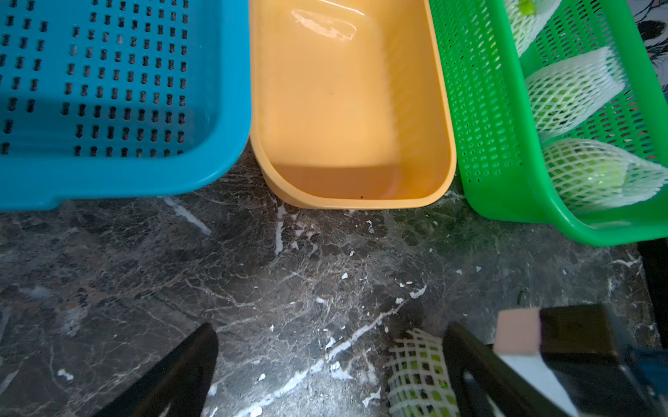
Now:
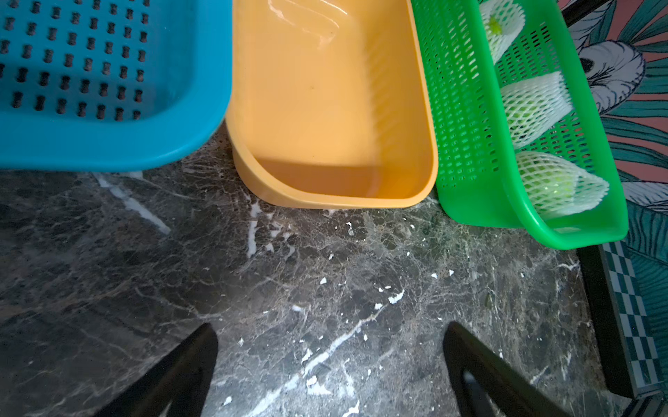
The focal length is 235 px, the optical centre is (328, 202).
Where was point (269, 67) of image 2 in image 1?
[290, 78]
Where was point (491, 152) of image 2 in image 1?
[516, 145]
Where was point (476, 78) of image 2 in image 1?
[499, 68]
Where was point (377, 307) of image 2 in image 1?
[398, 301]
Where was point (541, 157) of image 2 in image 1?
[584, 144]
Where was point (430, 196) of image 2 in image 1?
[454, 191]
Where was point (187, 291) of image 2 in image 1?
[226, 283]
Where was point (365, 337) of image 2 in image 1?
[386, 329]
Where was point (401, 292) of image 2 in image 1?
[423, 287]
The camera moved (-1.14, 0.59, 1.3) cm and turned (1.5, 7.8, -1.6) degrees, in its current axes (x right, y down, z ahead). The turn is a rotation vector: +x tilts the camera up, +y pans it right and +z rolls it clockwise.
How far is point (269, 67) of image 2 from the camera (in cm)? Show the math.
In image 1: (290, 78)
Lens distortion: small, but non-square pixels can throw off triangulation
Estimated depth ≈ 21.1 cm
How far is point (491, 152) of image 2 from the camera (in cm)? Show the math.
In image 1: (516, 145)
Lens distortion: small
With the camera's turn undone = (516, 145) rotated by (-1.5, -7.8, 1.6) degrees = (469, 161)
Disparity in x = 469 − 491 = -22 px
Pixels from centre = 469 − 328 = 141 px
Depth = (focal length × move right − pixels from centre × move ahead) / disparity = (235 × (-1.14) − 141 × 1.3) / (-22) = (-267.9 − 183.3) / (-22) = -451.2 / (-22) = 20.5 cm
